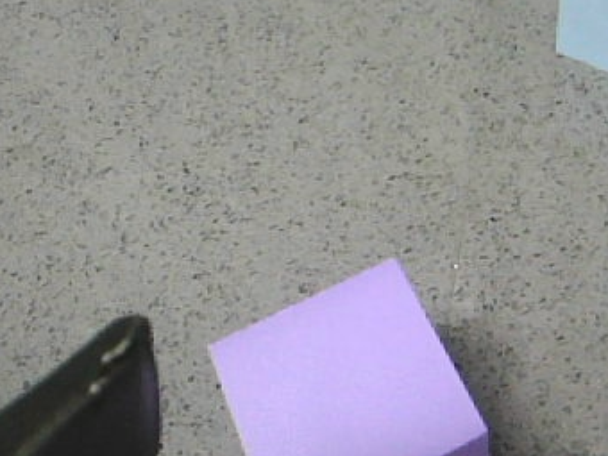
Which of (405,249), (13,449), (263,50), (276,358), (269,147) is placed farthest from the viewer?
(263,50)

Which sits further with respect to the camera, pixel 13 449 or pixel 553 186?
pixel 553 186

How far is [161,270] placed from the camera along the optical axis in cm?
35.4

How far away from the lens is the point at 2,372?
1.131 ft

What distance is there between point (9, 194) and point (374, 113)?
156 millimetres

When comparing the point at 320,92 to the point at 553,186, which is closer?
the point at 553,186

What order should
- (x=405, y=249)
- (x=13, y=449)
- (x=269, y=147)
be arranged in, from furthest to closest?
(x=269, y=147) → (x=405, y=249) → (x=13, y=449)

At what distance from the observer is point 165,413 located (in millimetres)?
324

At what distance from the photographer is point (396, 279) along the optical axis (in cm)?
26.5

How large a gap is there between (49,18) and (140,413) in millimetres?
365

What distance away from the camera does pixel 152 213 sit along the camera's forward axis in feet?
1.21

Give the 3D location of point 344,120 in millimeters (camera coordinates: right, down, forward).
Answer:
(17, -46, 375)

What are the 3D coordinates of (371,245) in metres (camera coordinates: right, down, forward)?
(0.026, 0.007, 0.342)

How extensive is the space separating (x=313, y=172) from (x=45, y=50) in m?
0.15

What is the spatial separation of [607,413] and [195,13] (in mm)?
261

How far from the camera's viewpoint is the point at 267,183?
366mm

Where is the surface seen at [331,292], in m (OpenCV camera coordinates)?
(0.008, 0.019, 0.267)

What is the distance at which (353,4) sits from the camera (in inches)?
16.13

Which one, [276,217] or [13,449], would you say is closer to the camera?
[13,449]

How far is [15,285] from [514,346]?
0.634 ft

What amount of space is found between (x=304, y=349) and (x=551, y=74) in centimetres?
18.2

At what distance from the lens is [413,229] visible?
0.34 meters

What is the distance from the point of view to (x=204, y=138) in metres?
0.38
